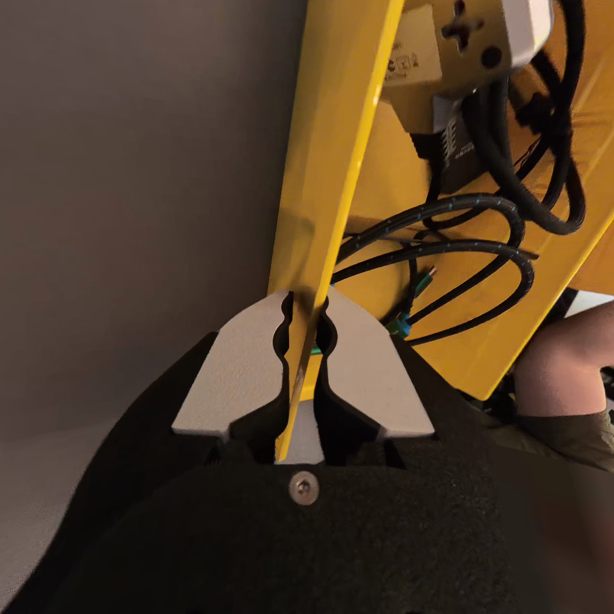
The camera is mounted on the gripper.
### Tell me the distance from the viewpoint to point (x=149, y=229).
The depth is 15.9 cm.

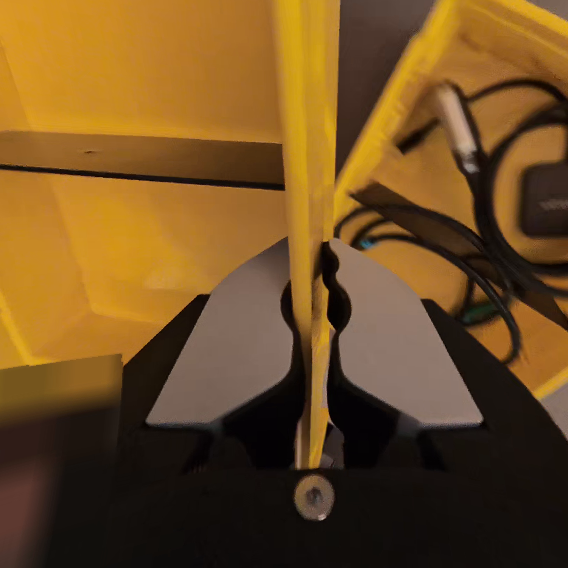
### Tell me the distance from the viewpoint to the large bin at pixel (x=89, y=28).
The depth is 16.6 cm.

